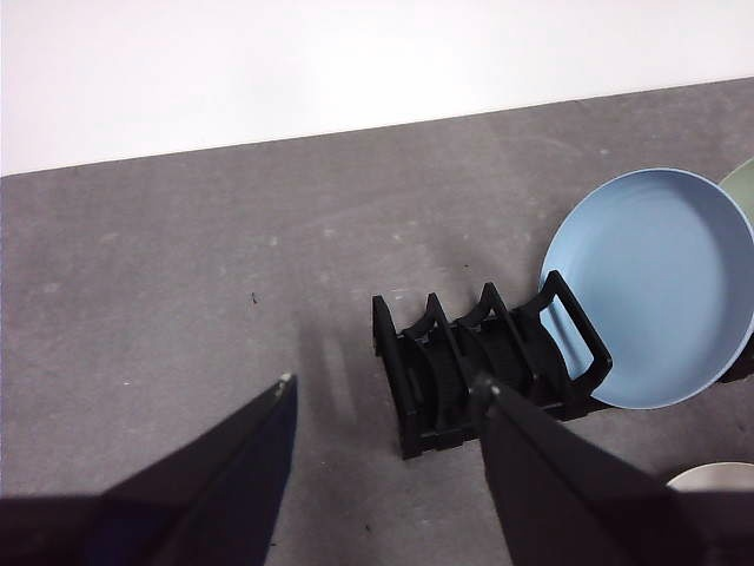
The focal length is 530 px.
Q1. Please tell me the depth of the blue plate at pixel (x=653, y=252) as seen from the camera.
A1. 18.5 in

Q2. Should the TCP slide left or right to align with the blue plate?
A2. right

